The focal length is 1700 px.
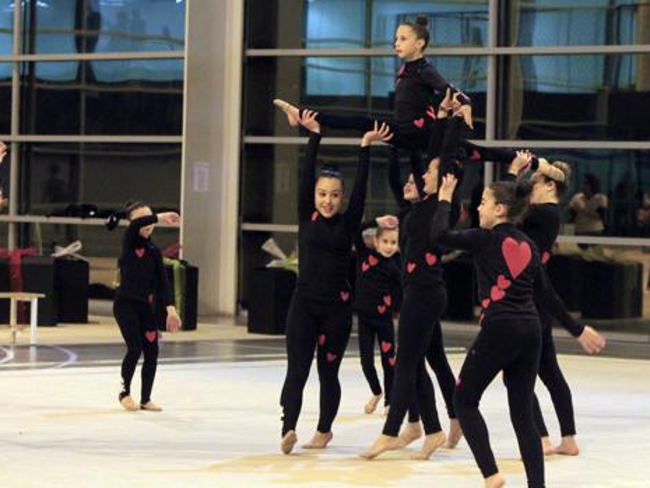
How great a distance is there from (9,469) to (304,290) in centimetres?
208

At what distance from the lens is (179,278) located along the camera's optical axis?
2056 centimetres

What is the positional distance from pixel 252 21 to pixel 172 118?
5.92 ft

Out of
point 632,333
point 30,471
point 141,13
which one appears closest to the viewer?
point 30,471

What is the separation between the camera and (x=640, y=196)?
20.0m

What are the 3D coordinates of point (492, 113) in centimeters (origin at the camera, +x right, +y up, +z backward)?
(206, 160, -2089)

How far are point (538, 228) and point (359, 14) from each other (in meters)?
12.1

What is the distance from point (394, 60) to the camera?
2176 centimetres

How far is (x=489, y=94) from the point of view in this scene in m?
21.0

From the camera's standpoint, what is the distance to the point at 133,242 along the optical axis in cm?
1263

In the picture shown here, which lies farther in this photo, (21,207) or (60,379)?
(21,207)

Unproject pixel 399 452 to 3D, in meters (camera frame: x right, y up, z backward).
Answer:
(0.45, -1.27, -10.34)

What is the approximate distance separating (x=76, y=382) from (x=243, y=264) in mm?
8722

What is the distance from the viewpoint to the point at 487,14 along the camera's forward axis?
2111 cm

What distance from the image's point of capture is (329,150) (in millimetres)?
22422

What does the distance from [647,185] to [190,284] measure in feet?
18.3

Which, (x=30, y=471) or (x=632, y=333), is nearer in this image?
(x=30, y=471)

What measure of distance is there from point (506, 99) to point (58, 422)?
35.2 feet

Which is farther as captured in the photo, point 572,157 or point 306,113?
point 572,157

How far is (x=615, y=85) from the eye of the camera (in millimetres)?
20125

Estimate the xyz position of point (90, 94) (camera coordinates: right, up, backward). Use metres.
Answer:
(-3.34, 2.13, -24.20)

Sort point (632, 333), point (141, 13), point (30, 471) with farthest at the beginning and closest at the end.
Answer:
point (141, 13) → point (632, 333) → point (30, 471)

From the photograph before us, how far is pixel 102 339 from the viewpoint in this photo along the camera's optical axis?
1879cm
